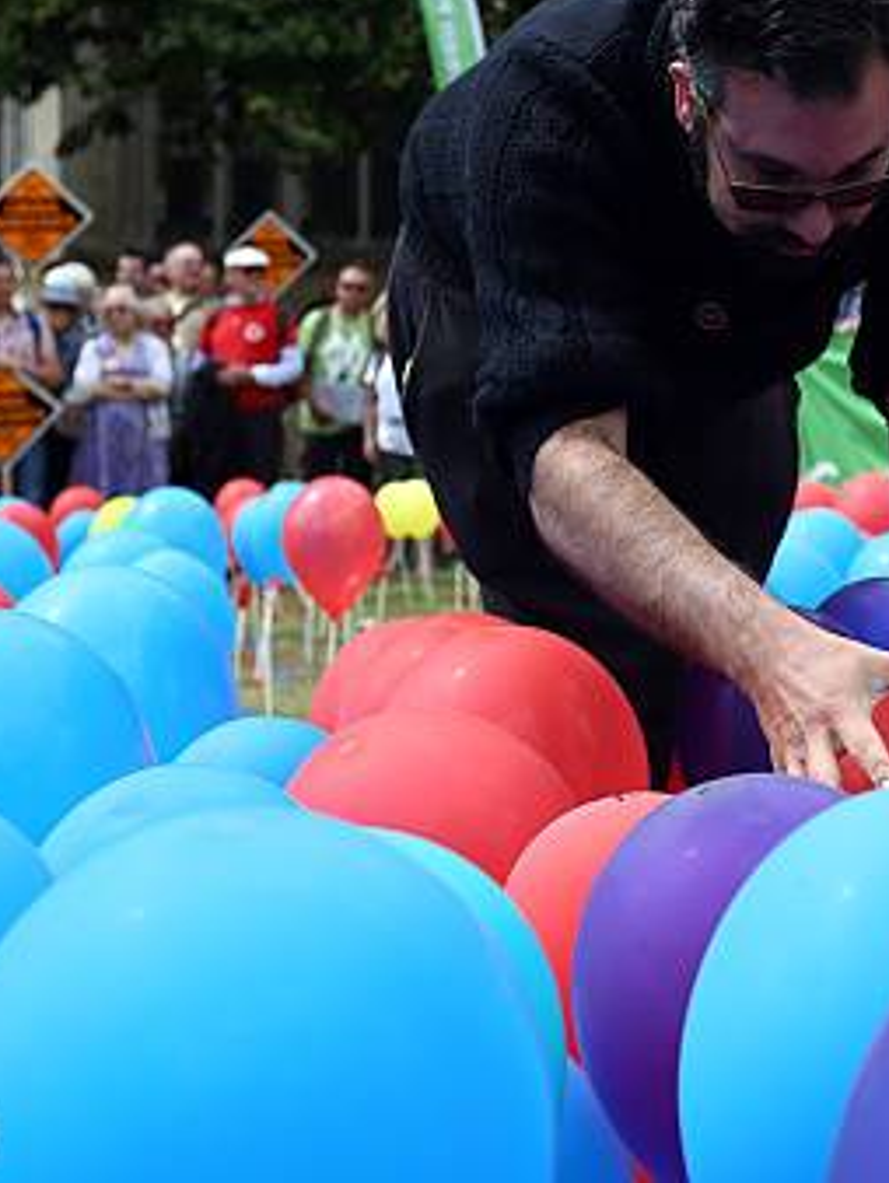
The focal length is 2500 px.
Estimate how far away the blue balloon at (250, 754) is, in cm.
384.8
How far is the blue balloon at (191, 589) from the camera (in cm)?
629.5
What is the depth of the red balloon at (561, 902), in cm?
281.2
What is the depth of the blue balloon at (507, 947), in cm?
253.3
